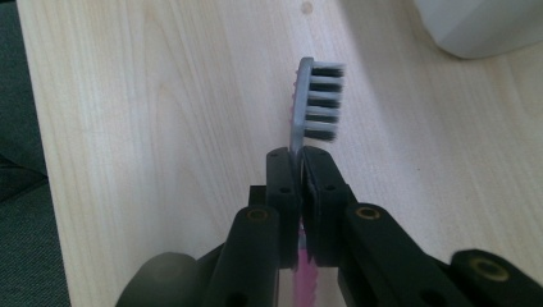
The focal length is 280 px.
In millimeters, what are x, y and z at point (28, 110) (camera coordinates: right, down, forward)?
(-203, -36, 231)

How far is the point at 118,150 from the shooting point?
14.0cm

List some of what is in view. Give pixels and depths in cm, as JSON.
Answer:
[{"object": "toothbrush", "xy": [311, 101], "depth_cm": 9.8}]

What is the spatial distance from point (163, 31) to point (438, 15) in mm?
129

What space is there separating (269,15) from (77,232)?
14.5 cm

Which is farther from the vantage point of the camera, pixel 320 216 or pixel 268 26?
pixel 268 26

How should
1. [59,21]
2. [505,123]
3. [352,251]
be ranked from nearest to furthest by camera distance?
[352,251]
[505,123]
[59,21]

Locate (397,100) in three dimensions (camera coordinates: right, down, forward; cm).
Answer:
(5.9, -2.5, 13.0)

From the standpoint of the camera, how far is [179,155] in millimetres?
137

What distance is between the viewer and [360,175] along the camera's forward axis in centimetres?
13.0

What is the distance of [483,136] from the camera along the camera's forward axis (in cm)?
12.6

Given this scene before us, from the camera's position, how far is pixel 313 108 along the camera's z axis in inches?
3.81

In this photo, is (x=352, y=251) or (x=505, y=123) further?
(x=505, y=123)

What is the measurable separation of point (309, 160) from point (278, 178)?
0.049 ft

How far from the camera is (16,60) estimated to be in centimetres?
22.9

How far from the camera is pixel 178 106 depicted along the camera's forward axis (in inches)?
5.48

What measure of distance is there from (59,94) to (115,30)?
1.76 inches

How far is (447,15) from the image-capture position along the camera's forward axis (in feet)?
0.37
